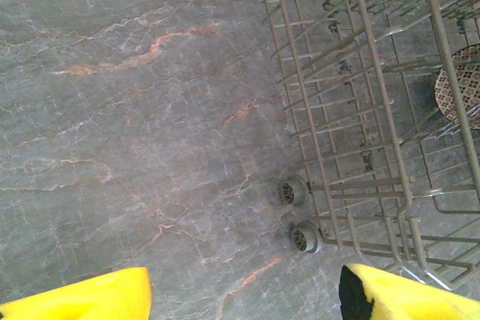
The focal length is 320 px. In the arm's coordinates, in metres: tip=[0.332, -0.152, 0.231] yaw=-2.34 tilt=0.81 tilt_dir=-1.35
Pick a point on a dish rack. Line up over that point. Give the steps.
Dish rack: at (374, 130)
Where the gripper would land: (124, 246)
Error right in the picture ≈ 0.328 m
Error up in the picture ≈ 0.148 m
Picture right, in the arm's axes = (cos(yaw), sin(yaw)) = (cos(-2.34), sin(-2.34)) = (-0.696, -0.718)
Picture up, in the arm's axes = (-sin(yaw), cos(yaw)) = (0.718, -0.696)
Move = error right * picture right + error up * picture up = 0.328 * (-0.696, -0.718) + 0.148 * (0.718, -0.696) = (-0.122, -0.339) m
Target = tip + move = (0.332, -0.152) + (-0.122, -0.339) = (0.210, -0.491) m
Length of the move = sqrt((-0.122)^2 + (-0.339)^2) = 0.360 m
Lined up to begin with (within 0.02 m)? 0.360 >= 0.02, so no
